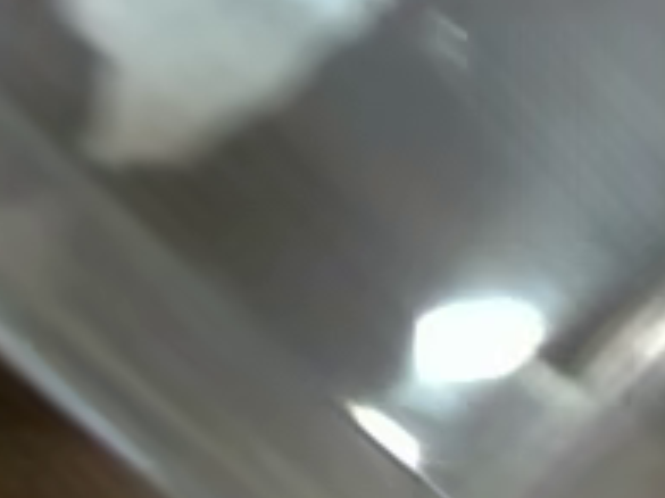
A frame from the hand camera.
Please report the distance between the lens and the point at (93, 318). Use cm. Around 27 cm.
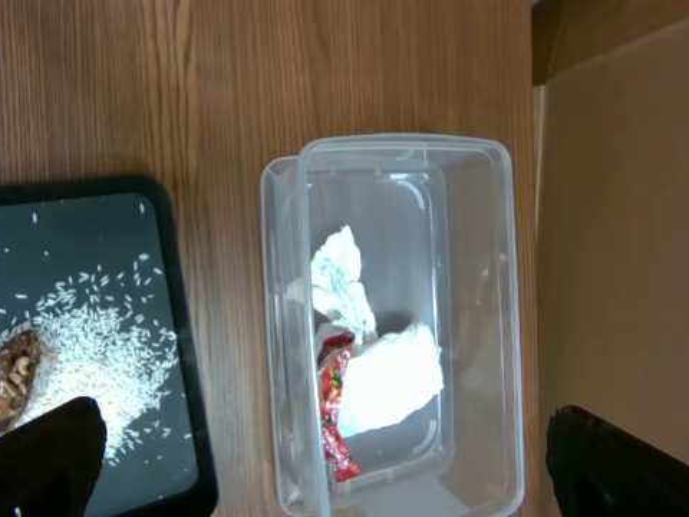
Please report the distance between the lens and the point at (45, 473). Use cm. Around 7 cm.
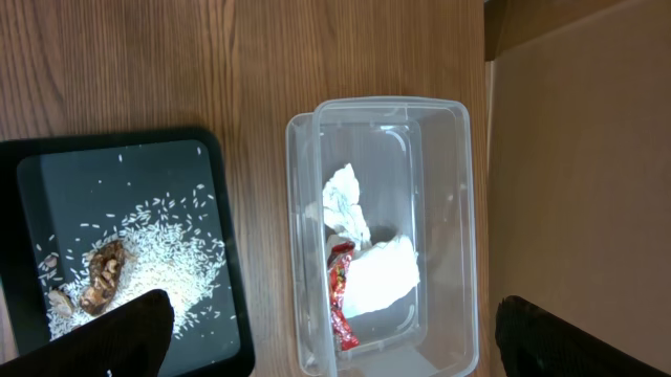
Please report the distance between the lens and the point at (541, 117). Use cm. Around 50 cm.
